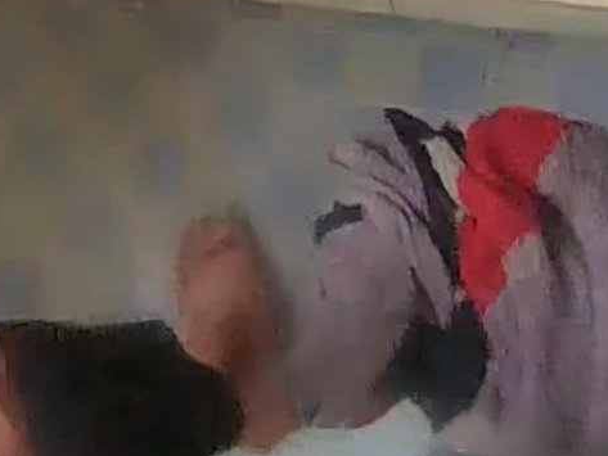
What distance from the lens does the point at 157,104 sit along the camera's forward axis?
100.7 cm

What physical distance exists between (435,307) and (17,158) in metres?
0.716

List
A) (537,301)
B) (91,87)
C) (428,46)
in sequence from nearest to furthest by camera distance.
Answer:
1. (537,301)
2. (428,46)
3. (91,87)

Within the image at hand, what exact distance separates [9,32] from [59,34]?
51 millimetres

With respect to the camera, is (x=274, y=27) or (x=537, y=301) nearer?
(x=537, y=301)

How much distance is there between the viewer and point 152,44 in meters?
0.988

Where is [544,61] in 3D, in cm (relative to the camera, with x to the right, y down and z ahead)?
(25.1, -17.4, 89.4)

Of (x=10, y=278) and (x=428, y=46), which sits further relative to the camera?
(x=10, y=278)

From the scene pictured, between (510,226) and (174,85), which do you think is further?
(174,85)

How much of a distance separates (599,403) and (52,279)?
0.778 m

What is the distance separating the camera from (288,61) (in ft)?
3.177

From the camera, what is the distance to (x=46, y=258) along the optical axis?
1033mm

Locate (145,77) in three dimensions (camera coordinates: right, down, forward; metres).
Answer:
(-0.177, -0.169, 0.999)

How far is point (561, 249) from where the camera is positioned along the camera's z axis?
38.1 centimetres

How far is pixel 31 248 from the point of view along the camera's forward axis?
1.027 meters

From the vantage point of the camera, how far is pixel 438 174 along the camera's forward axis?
419mm

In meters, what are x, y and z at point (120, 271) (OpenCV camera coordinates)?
(-0.216, 0.052, 1.041)

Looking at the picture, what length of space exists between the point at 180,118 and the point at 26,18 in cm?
19.1

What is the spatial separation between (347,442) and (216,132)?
37.9 cm

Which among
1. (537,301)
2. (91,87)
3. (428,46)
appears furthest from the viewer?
(91,87)

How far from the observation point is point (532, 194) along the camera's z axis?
37.7 cm

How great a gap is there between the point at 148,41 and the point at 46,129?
15.2 centimetres

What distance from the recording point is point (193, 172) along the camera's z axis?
1.020 meters
